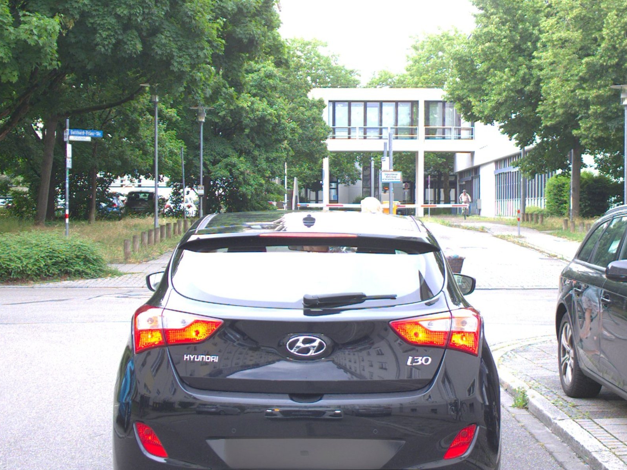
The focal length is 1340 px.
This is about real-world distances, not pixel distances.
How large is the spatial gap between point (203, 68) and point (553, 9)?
18.7 m

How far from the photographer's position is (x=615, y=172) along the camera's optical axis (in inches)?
2223

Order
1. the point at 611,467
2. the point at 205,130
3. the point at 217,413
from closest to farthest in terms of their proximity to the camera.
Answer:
the point at 217,413 → the point at 611,467 → the point at 205,130

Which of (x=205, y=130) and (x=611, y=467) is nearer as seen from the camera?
(x=611, y=467)

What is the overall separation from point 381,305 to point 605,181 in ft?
168

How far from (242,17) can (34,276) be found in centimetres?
1300

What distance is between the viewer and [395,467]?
5.63 meters

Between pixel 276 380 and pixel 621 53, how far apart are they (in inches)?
1533

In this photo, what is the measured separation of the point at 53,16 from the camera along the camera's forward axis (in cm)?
2902

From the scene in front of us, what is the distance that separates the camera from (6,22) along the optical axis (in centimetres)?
2762

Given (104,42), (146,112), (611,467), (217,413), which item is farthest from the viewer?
(146,112)

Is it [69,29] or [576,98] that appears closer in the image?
[69,29]

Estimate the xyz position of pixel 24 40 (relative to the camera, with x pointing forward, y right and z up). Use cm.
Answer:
(2777, -597, 400)

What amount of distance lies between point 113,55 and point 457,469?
2555 centimetres

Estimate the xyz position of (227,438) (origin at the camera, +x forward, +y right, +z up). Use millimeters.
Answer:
(5681, -363, -854)

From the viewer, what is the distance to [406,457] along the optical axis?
5572mm

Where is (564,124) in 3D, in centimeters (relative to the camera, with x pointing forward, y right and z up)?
(4651, 870, 382)

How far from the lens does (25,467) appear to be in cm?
777

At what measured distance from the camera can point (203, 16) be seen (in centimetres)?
3102

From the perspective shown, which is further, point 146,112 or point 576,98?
point 146,112

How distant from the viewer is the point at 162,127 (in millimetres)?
52200

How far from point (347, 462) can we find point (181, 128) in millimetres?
52448

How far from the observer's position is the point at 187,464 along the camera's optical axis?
5.74 metres
